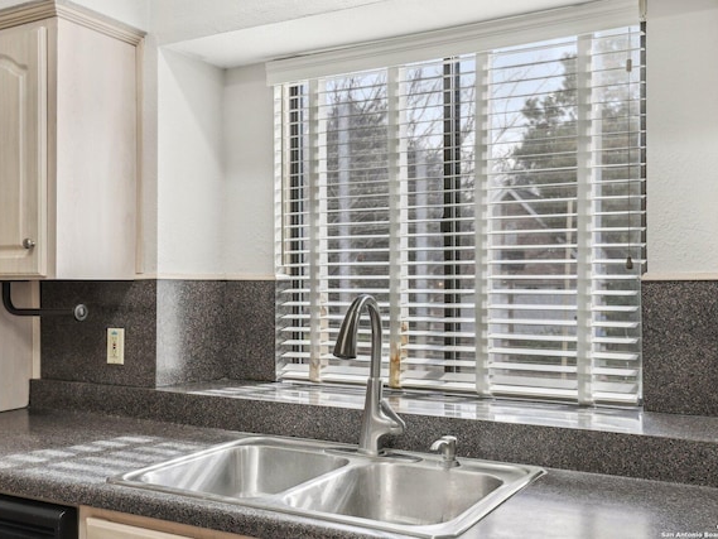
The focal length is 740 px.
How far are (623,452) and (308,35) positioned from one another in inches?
58.9

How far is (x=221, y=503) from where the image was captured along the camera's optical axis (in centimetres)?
150

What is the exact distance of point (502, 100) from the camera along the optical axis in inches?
86.4

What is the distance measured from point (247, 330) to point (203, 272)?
0.82 feet

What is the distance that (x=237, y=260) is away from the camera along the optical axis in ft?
8.55

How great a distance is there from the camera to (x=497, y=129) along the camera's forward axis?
86.1 inches

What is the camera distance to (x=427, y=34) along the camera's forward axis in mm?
2236

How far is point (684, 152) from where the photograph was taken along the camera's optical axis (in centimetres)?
189

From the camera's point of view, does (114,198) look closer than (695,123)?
No

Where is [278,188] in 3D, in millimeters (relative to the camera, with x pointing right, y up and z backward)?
(-277, 277, -2552)

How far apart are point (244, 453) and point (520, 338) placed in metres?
0.83

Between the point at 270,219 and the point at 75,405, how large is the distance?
899 millimetres

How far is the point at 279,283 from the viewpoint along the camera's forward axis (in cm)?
253

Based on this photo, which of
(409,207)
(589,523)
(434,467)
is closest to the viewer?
(589,523)

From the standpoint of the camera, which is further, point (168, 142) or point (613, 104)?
point (168, 142)

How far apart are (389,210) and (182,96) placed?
0.79 m

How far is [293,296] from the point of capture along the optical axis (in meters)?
2.56

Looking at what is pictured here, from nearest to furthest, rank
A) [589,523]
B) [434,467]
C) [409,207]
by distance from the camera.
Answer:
[589,523] → [434,467] → [409,207]

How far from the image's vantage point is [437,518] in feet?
5.73

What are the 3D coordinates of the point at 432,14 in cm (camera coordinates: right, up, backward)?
(21, 72, -210)

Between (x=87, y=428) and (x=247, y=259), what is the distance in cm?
76

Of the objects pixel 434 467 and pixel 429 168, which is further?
pixel 429 168

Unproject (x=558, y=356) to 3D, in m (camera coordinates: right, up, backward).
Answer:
(0.56, -0.25, -2.09)
